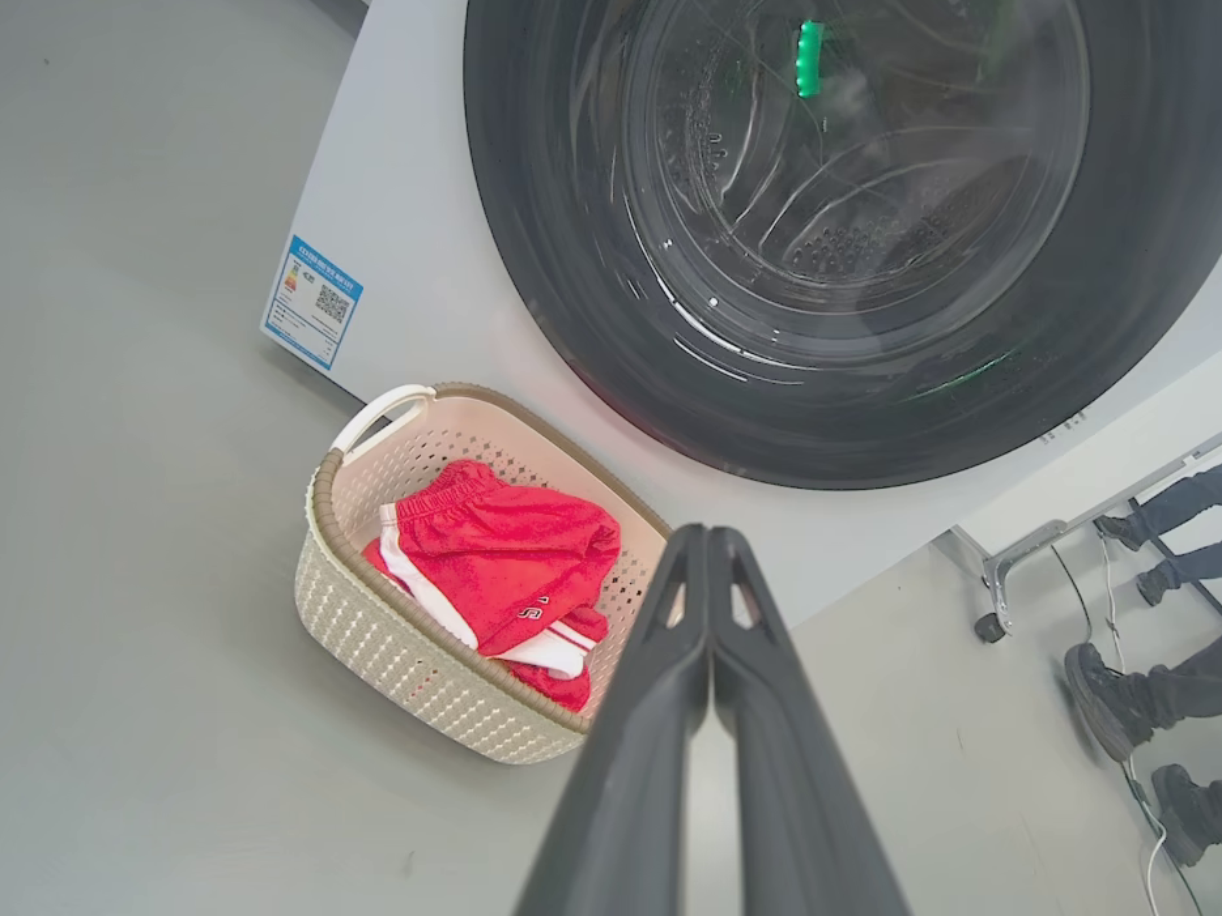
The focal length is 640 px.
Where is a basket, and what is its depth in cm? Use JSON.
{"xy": [451, 685], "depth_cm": 39.4}
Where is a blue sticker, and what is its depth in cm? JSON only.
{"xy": [316, 293], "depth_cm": 50.1}
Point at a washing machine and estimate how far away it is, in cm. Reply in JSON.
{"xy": [834, 225], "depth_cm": 43.7}
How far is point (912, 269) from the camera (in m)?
0.434
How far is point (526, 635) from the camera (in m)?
0.480
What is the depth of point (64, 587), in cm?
36.7
